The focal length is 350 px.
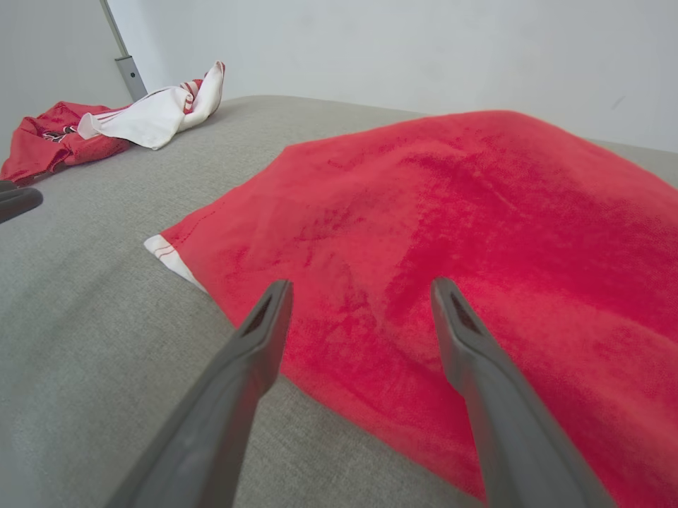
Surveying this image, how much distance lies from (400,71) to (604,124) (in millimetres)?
341

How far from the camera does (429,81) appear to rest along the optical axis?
0.596 metres

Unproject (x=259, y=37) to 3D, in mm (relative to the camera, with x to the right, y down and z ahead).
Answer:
(-169, -468, 795)

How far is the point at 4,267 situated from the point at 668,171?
526 mm

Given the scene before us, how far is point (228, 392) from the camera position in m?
0.073

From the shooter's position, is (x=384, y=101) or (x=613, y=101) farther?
(x=384, y=101)

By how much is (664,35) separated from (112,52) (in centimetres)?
116.8

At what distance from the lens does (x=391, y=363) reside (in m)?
0.137

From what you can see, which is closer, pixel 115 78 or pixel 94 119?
pixel 94 119

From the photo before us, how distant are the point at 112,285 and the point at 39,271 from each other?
0.285 feet

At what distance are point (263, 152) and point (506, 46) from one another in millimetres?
406

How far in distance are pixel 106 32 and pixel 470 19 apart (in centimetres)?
92.1

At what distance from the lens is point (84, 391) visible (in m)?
0.185

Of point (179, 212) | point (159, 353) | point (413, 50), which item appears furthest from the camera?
point (413, 50)

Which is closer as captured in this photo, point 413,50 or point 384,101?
point 413,50

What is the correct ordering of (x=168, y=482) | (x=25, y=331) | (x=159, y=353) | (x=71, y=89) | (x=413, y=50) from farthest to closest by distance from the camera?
(x=71, y=89), (x=413, y=50), (x=25, y=331), (x=159, y=353), (x=168, y=482)

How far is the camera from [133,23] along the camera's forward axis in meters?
0.999

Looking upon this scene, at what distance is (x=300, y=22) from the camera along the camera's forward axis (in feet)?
2.324

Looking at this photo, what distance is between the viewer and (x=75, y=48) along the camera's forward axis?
2.969ft

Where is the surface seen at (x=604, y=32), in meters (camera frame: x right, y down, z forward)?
(0.337, -0.285, 0.415)

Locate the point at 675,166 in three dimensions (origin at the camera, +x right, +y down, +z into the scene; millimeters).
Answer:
(255, -68, 236)

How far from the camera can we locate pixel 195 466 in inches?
2.33

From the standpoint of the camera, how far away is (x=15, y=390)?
195 mm
